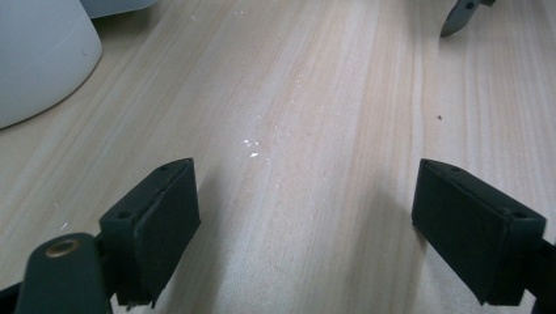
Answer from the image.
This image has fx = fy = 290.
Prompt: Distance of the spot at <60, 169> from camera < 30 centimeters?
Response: yes

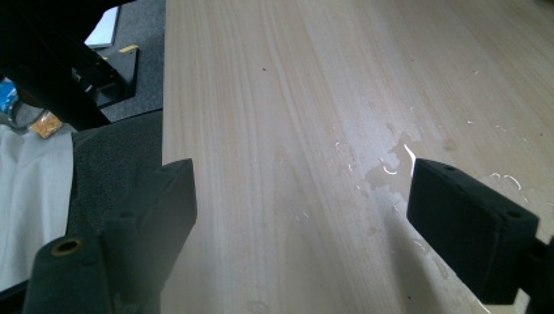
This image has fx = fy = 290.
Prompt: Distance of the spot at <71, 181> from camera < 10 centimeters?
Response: no

